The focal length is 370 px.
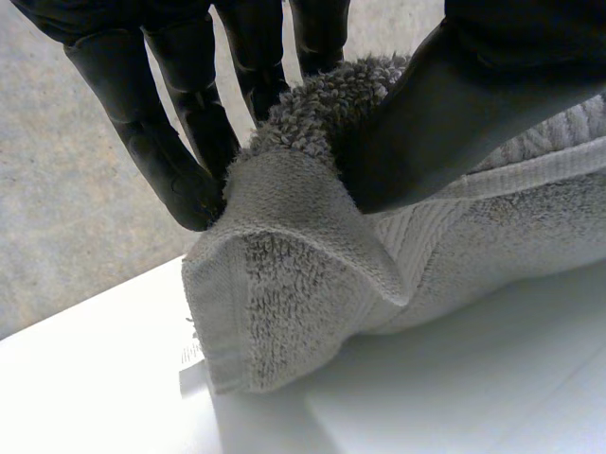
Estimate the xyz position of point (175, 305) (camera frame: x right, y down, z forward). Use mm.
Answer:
(-164, 97, 474)

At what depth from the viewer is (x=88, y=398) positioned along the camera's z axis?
351mm

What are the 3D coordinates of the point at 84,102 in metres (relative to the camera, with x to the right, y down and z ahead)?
(-0.319, -0.186, 0.537)

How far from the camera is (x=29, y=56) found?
498 mm

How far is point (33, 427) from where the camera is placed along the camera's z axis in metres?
0.338

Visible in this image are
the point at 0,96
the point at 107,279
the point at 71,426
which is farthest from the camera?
the point at 107,279

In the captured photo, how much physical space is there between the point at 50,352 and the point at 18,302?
14.8cm

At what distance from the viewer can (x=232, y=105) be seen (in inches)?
24.92

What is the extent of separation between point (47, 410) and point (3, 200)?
12.76 inches

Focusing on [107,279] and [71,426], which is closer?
[71,426]

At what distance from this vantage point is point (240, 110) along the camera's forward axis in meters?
0.640

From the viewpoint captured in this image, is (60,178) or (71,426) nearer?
(71,426)

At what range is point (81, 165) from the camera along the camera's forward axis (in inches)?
21.74

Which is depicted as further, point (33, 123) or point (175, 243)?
point (175, 243)

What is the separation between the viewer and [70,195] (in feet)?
1.814

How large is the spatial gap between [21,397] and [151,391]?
176 mm

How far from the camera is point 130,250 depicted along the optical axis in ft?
1.982

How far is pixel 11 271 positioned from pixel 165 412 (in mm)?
405

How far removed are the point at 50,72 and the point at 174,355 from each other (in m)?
0.434

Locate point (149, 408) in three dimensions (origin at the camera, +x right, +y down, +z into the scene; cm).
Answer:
(-13.1, 15.1, 31.1)

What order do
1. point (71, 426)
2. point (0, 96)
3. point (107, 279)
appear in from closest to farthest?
1. point (71, 426)
2. point (0, 96)
3. point (107, 279)

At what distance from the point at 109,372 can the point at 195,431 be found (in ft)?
0.537

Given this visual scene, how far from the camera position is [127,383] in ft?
1.161
